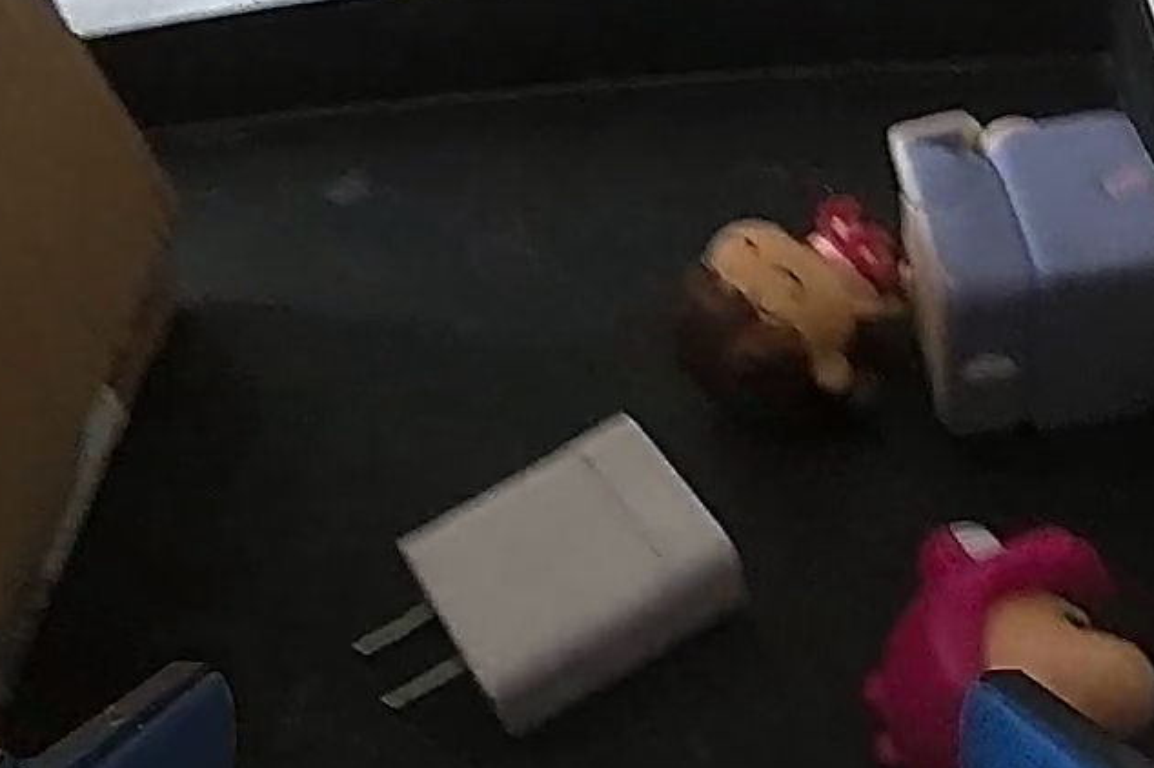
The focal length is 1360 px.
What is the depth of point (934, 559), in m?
0.19
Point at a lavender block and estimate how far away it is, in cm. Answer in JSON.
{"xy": [1047, 270], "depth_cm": 20.5}
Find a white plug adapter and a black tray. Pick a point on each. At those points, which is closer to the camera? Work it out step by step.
White plug adapter: at (574, 570), depth ≈ 21.0 cm
Black tray: at (556, 13), depth ≈ 31.5 cm
Depths: 21.0 < 31.5
Closer to the camera: white plug adapter
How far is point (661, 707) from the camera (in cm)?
20.8
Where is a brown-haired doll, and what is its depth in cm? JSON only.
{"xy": [781, 315], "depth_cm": 22.8}
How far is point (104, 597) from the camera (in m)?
0.25
